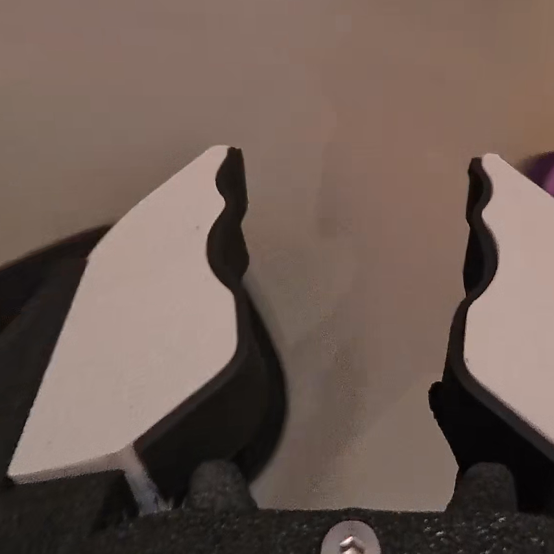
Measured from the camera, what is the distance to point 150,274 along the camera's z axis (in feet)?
0.303

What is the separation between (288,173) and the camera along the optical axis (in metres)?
0.227

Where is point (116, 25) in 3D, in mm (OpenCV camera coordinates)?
(-65, -106, 217)

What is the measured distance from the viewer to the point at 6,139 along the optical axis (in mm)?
226

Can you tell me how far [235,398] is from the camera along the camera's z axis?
0.247ft

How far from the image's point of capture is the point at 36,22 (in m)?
0.217

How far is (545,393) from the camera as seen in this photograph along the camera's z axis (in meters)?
0.067

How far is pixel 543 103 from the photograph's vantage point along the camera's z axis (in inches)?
8.60

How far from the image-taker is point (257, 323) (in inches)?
9.04

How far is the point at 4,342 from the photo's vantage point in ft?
0.277
